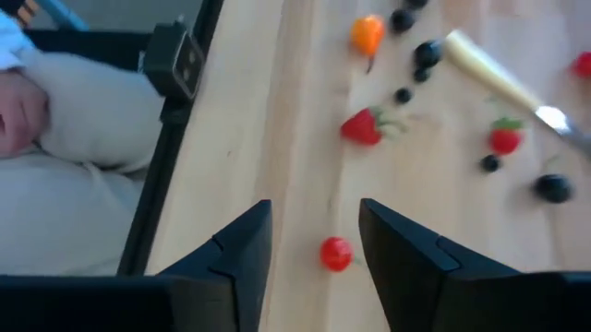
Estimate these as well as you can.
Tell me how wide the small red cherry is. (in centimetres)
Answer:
2.4 centimetres
